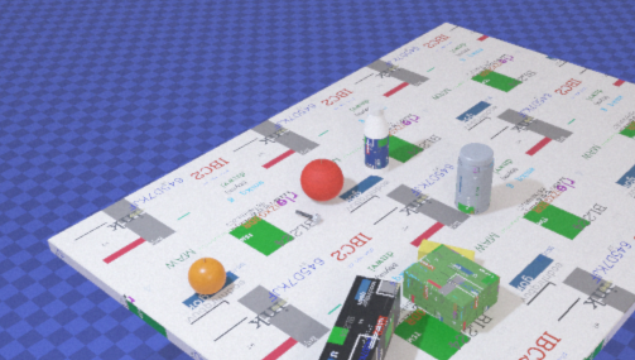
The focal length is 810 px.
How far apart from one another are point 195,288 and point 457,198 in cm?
51.4

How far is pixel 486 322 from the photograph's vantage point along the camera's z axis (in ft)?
4.174

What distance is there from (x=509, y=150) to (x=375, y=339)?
0.676 metres

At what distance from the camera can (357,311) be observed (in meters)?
1.207

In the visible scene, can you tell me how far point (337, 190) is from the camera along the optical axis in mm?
1529

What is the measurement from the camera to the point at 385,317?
3.913ft

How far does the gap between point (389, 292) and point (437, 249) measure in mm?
148

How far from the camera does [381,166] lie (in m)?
1.613

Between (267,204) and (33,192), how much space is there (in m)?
1.428

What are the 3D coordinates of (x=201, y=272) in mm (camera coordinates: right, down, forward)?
(-189, 151, 1324)

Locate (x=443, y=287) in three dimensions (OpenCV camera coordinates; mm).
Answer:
(200, 170, 1263)

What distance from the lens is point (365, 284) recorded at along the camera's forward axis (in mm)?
1254

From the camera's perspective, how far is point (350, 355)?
3.721 ft

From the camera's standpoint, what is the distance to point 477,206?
58.50 inches

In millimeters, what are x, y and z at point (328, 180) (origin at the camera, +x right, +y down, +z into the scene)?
(22, 0, 1512)

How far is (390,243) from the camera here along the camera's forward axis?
1.447 metres
